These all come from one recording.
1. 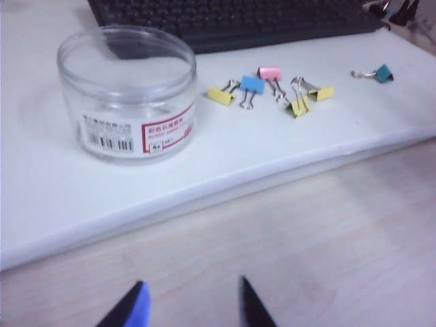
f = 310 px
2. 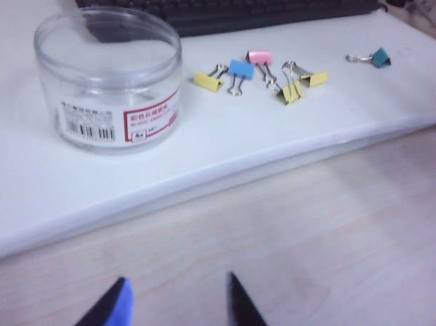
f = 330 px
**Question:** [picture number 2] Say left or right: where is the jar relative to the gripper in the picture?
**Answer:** Left.

